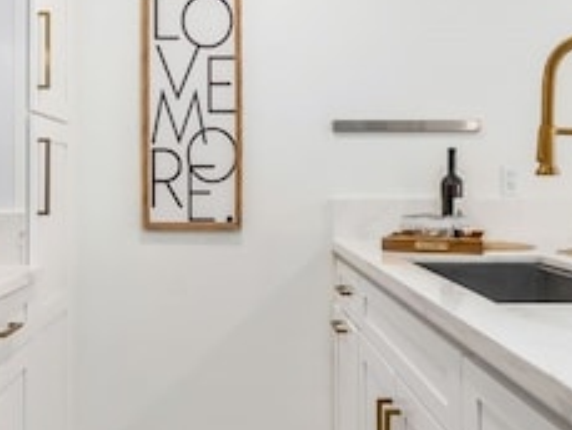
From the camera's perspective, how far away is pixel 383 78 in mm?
3027

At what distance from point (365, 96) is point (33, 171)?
1280 millimetres

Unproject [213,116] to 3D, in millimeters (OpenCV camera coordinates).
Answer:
(-274, -370, 2955)

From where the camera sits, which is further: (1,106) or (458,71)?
(458,71)

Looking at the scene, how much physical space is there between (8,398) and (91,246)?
94cm

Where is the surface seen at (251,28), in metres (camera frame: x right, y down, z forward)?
(-0.14, -0.70, 2.97)

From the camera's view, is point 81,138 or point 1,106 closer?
point 1,106

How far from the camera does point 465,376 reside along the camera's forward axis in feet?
4.04

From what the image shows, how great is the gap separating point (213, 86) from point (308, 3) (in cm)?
48

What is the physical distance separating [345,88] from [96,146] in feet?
3.15

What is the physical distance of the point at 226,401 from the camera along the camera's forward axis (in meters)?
3.01

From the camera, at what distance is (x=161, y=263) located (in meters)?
2.98

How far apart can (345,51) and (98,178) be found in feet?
3.42

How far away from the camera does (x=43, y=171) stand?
2483mm

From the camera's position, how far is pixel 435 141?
9.98ft

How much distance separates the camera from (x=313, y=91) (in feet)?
9.87

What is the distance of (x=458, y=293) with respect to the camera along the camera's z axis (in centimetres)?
148

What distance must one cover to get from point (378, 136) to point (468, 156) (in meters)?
0.35

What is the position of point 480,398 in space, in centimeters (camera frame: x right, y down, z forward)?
(27, 26, 115)

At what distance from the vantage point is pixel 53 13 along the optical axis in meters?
2.59
